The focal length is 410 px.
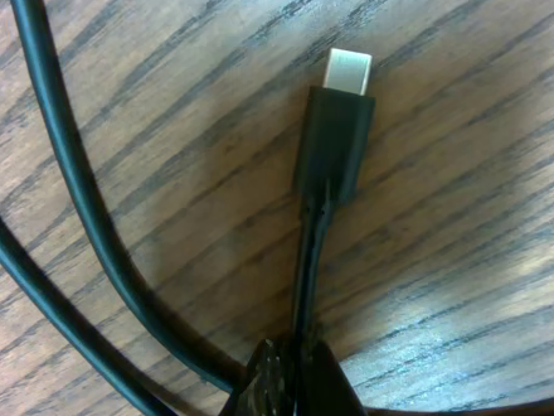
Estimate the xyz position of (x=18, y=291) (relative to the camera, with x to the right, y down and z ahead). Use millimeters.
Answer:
(-63, 20, 103)

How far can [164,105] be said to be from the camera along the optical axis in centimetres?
8.4

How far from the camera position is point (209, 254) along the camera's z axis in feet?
0.300

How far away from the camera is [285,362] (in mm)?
83

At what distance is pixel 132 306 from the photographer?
95 mm

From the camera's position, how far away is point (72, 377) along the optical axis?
108mm

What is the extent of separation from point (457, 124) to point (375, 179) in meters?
0.019

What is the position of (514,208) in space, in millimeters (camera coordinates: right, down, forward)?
(48, 0, 79)

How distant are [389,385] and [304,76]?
0.072 metres

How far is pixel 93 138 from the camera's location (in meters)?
0.088

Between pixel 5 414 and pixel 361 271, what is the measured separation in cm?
10.5

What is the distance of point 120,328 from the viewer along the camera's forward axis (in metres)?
0.101

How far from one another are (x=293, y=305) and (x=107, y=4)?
0.071 m

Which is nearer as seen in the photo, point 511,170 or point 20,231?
point 511,170

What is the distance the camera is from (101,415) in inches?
4.35

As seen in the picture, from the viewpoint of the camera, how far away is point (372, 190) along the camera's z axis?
0.269ft

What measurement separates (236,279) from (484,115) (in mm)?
61

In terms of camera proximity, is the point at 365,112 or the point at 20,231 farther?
the point at 20,231

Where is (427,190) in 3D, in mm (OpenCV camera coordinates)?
(30, -3, 80)

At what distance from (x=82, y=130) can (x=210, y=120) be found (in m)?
0.028
